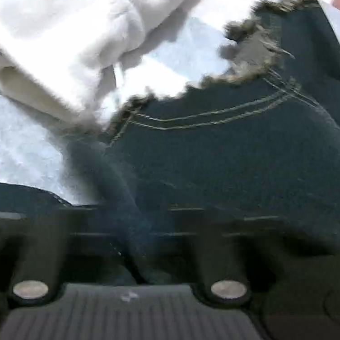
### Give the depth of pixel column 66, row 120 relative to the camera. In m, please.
0.207

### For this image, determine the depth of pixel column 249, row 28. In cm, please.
24.1

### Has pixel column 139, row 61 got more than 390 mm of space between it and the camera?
no

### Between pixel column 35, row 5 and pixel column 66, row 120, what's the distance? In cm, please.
7.9

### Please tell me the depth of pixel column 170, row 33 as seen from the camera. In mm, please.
257

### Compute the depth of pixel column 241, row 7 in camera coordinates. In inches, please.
11.2

